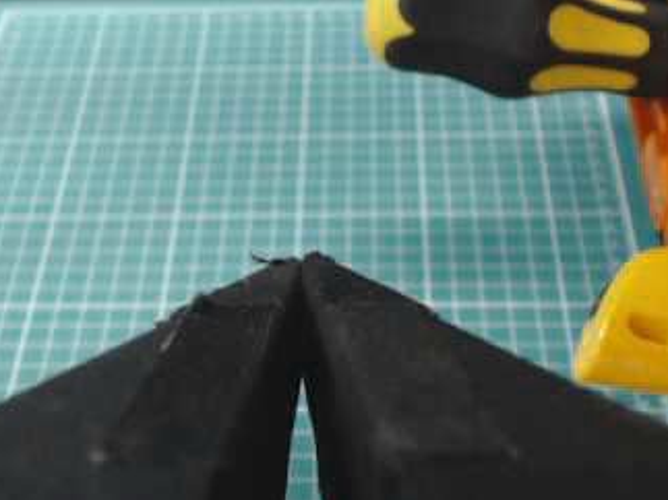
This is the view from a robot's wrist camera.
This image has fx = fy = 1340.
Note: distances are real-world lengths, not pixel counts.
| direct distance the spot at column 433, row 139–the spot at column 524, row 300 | 9 centimeters |
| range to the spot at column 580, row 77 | 31 centimeters |
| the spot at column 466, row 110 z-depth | 56 centimeters |
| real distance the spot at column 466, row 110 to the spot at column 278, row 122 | 8 centimeters |
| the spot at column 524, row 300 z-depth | 49 centimeters |
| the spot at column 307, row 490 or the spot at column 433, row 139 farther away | the spot at column 433, row 139 |
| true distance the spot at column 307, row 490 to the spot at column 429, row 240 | 13 centimeters |
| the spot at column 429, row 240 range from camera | 51 centimeters |
